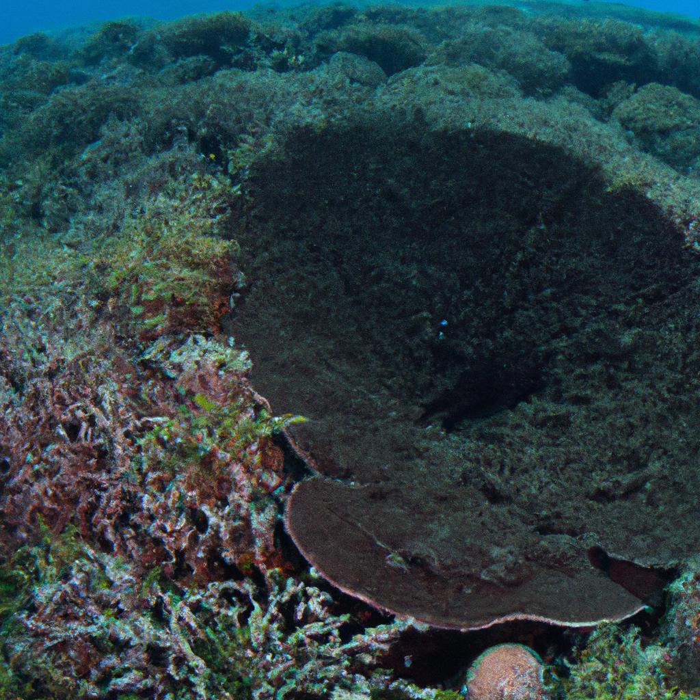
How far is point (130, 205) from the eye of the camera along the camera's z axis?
4.61 meters

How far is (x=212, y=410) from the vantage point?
8.64 feet

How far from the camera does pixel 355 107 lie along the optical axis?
4836 mm

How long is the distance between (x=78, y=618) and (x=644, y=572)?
7.98 feet

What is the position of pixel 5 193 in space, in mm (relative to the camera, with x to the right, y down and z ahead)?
(-4611, -2093, 6348)

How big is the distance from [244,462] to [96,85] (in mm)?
10040

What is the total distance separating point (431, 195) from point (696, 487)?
101 inches

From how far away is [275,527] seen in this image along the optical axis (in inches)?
87.8

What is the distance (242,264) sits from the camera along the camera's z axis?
3.80 m

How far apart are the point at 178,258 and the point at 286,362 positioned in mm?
1345

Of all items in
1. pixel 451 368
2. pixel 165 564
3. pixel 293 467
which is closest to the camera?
pixel 165 564

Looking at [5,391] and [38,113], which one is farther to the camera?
[38,113]

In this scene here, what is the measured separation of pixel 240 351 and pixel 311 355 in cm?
47

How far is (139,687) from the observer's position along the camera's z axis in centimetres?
169

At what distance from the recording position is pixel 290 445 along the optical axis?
103 inches

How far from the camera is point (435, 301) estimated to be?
3.42 metres

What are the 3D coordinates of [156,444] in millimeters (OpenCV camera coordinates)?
(-976, 477, 2387)

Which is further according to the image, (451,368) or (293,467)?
(451,368)

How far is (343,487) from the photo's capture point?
238cm

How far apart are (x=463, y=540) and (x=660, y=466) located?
122 centimetres

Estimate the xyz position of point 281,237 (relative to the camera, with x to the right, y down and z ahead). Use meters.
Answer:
(-0.56, -0.92, 3.89)

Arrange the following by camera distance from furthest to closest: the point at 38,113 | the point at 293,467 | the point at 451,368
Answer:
the point at 38,113 > the point at 451,368 > the point at 293,467

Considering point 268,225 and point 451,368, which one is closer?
point 451,368
